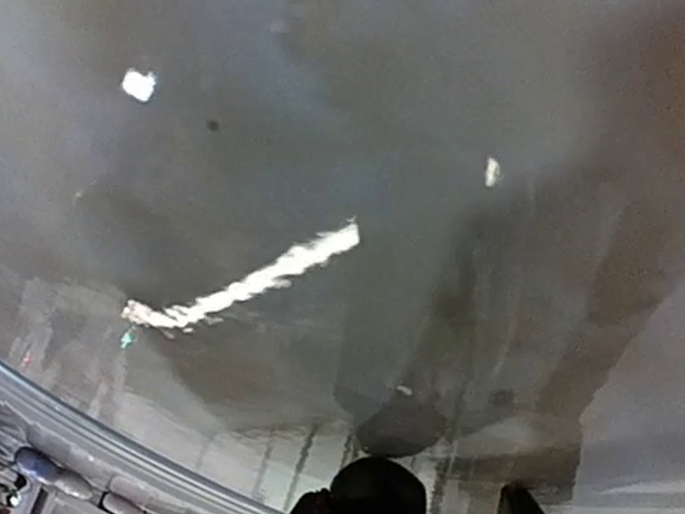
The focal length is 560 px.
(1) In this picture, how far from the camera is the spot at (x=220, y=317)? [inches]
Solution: approximately 2.7 inches
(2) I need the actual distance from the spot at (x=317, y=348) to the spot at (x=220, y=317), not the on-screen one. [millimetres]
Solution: approximately 13 millimetres
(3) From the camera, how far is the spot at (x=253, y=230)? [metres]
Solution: approximately 0.051 metres
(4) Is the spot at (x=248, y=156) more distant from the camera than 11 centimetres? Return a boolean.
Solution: false
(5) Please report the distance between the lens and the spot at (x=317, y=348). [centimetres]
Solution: approximately 6.7 centimetres
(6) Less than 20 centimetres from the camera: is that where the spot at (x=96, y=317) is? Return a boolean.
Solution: true
